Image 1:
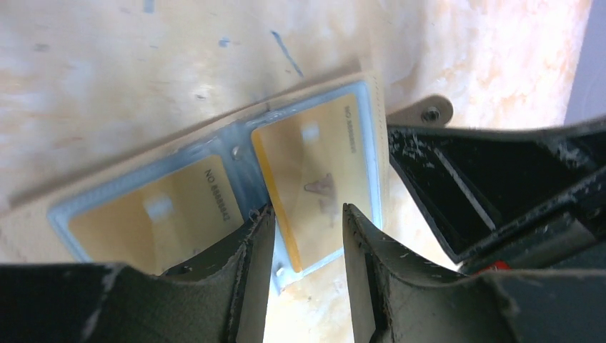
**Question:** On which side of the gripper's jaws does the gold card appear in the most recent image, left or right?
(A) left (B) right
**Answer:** A

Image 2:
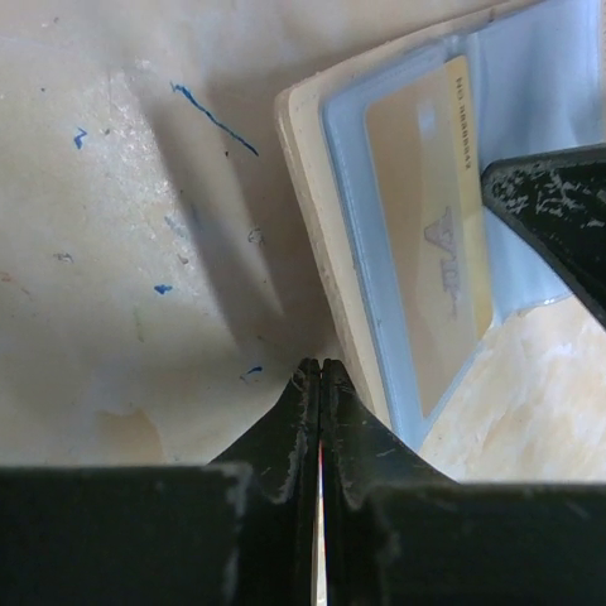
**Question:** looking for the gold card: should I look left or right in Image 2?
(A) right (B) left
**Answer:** A

